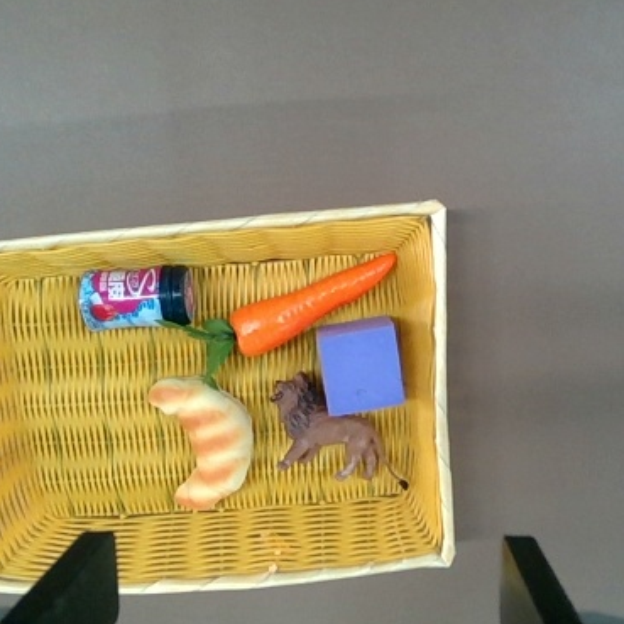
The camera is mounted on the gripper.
(1) left or right of the gripper, the can? Tell me briefly.
Solution: Easy: left.
(2) If the gripper were to line up with the purple block, would it shift left or right? Tell me briefly.
Solution: Right for the purple block.
(3) depth of the can
I need it in mm. Answer in a sentence.
Solution: Its depth is about 492 millimeters.
